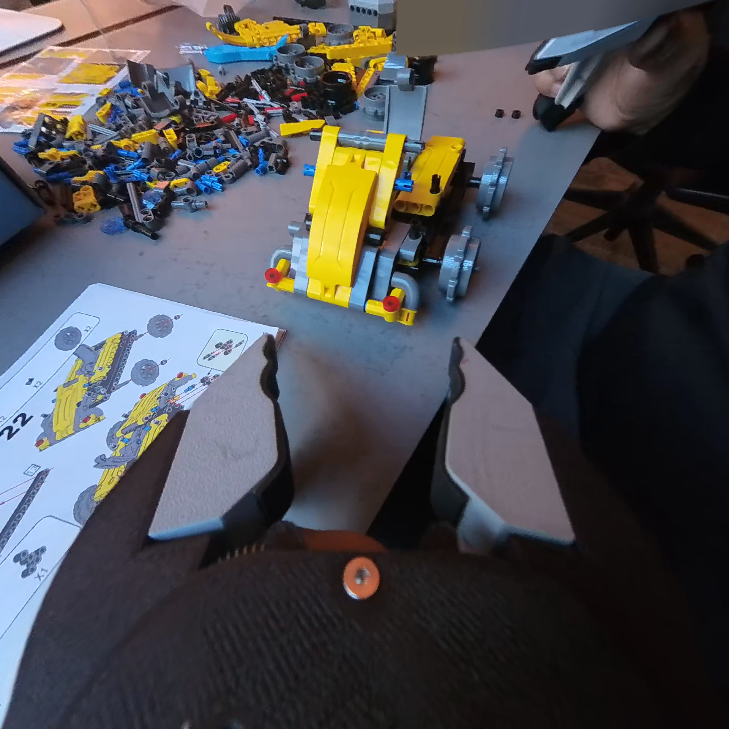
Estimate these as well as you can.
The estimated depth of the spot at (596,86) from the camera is 24.3 centimetres.
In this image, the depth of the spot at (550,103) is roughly 25.3 centimetres.
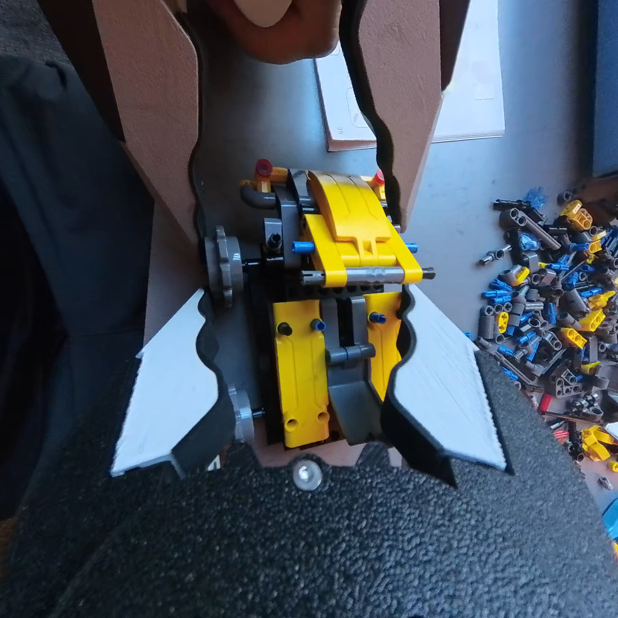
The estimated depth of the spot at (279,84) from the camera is 14.8 centimetres.
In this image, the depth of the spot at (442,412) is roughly 6.8 centimetres.
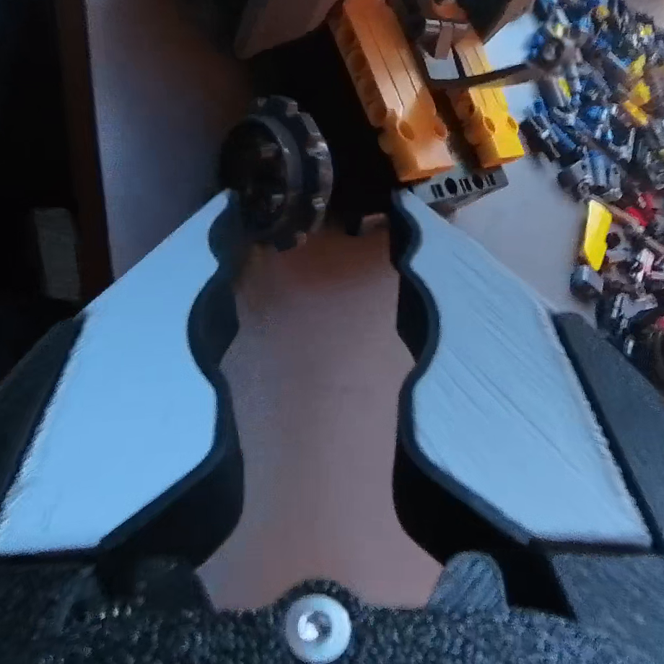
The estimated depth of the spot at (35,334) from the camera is 23.7 centimetres.
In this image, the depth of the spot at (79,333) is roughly 9.0 centimetres.
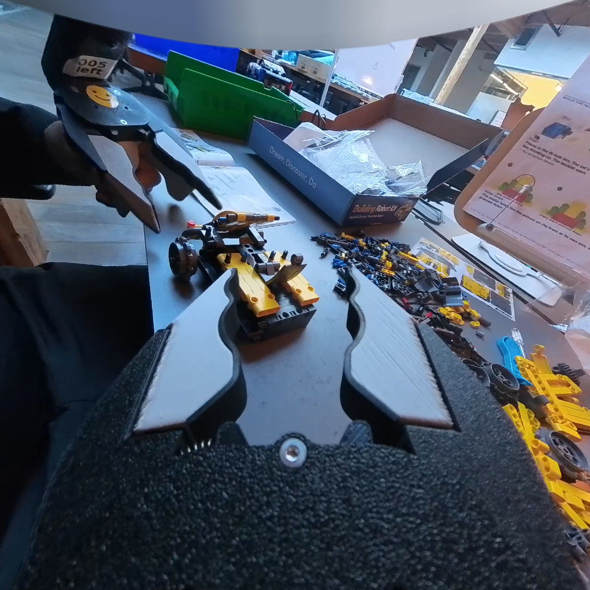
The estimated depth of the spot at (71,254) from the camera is 104.6 centimetres.
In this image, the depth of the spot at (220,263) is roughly 22.2 centimetres.
